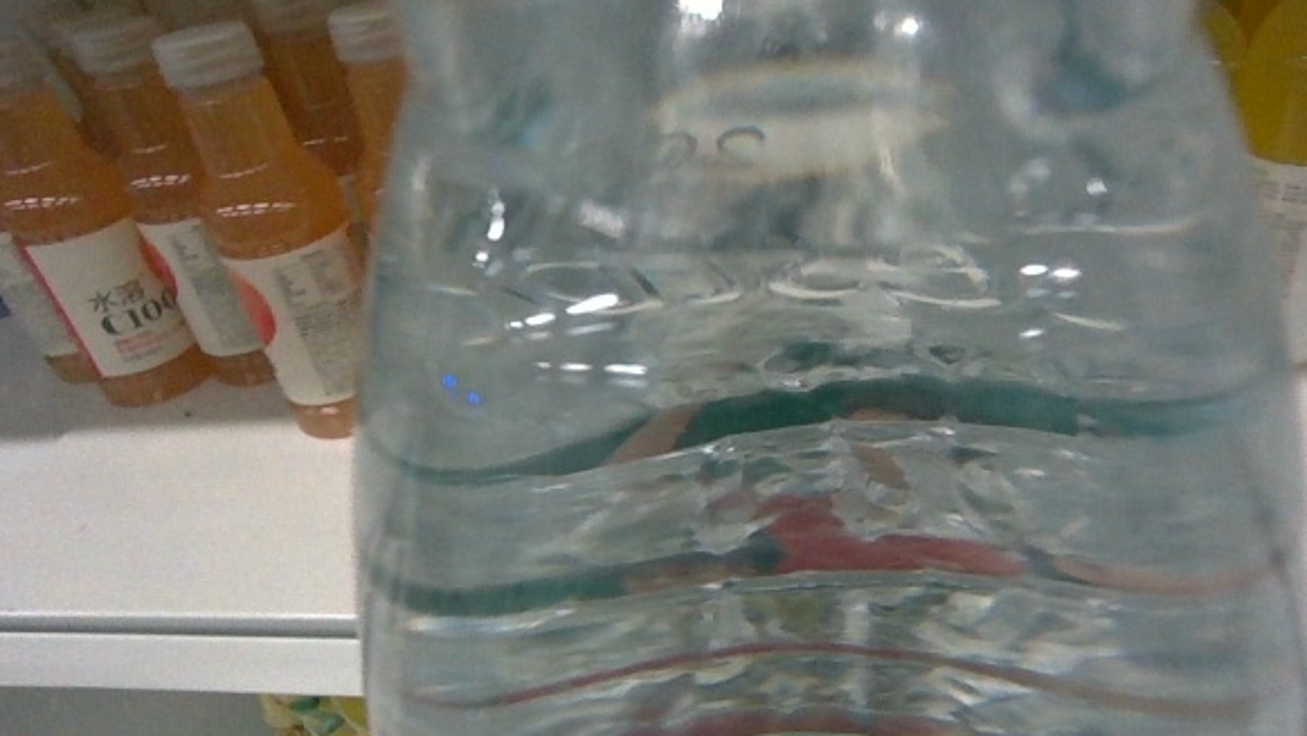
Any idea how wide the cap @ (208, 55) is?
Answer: About 2cm
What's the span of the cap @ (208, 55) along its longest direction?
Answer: About 4cm
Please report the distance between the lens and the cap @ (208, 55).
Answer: About 37cm
